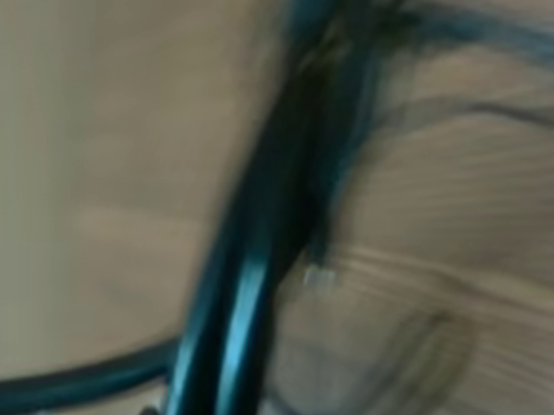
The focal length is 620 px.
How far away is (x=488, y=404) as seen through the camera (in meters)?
0.333

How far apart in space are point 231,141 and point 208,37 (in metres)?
0.125

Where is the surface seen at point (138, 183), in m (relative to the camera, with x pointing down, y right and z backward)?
(-0.028, -0.163, -0.707)

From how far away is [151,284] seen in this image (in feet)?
2.144

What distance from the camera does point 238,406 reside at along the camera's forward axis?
6.8cm

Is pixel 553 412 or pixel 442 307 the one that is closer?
pixel 553 412

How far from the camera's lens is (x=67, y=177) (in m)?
0.878

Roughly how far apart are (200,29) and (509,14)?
0.350 meters

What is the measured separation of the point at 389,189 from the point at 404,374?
114 mm

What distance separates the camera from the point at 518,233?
1.084ft

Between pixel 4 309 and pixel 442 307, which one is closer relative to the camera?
pixel 442 307

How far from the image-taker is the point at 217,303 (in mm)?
70

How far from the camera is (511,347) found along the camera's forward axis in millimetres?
326

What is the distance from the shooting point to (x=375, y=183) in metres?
0.412

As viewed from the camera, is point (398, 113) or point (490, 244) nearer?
point (490, 244)

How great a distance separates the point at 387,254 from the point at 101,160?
1.690 ft

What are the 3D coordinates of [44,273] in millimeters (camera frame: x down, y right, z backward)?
(94, -335, -857)

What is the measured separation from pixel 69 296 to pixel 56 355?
0.308ft

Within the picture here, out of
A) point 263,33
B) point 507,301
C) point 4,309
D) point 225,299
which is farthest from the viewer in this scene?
point 4,309

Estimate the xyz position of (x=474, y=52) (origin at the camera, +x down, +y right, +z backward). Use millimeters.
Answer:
(-88, 111, -364)

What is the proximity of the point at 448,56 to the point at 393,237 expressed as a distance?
11.3cm

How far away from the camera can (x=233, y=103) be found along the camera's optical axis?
561 mm

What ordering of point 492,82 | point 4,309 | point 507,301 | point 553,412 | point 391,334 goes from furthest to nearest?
point 4,309, point 391,334, point 492,82, point 507,301, point 553,412
